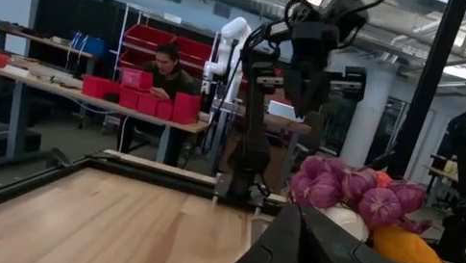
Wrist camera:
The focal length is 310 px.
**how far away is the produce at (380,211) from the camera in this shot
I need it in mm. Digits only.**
374

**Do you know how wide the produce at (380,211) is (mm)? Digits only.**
49

